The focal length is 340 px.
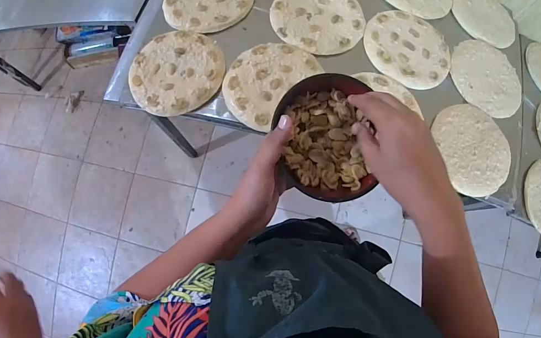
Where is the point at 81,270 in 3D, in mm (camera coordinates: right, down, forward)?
(-868, 423, 1321)

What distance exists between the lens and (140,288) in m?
0.333

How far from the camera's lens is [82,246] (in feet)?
4.373

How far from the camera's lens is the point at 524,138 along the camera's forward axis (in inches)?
27.94

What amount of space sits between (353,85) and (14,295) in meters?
0.519

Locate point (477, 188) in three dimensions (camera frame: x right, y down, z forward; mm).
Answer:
(424, 23, 604)

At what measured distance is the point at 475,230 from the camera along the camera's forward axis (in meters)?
1.284

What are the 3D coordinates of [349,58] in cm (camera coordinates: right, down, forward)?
(16.5, -24.4, 69.3)

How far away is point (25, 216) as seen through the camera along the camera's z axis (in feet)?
4.398

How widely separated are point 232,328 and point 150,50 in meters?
0.624

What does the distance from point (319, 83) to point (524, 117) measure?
0.695 m

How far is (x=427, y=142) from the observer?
0.929 ft

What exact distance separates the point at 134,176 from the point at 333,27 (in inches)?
42.23

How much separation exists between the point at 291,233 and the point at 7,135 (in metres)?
1.775

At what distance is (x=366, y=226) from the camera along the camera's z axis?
136.2 centimetres

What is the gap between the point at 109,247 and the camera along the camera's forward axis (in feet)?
4.409

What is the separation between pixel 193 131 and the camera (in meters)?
1.392

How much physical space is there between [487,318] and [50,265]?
65.63 inches
